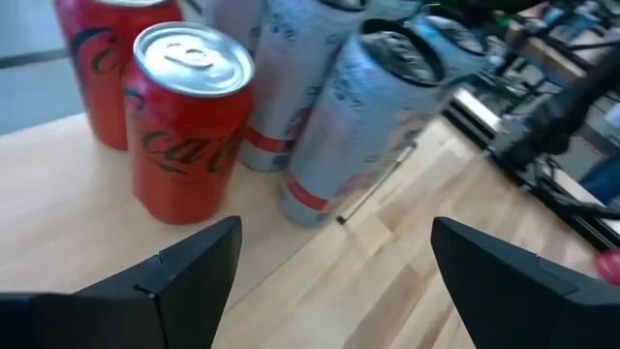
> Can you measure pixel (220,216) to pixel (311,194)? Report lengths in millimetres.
75
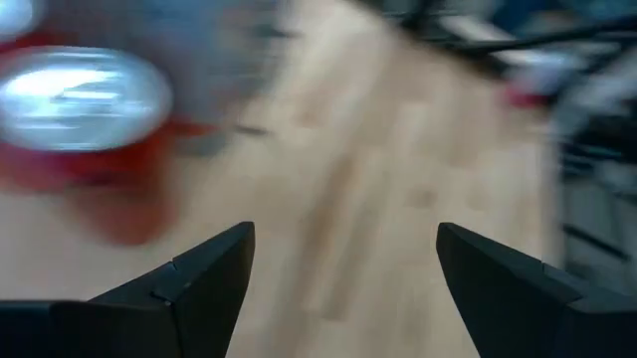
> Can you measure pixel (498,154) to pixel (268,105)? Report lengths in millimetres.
436
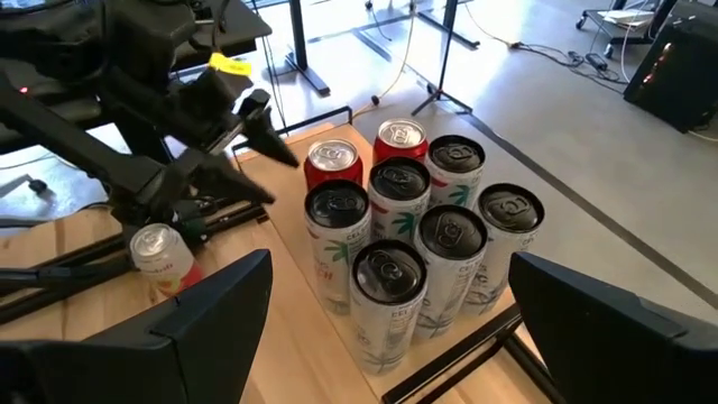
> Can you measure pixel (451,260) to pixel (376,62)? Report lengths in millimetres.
2770
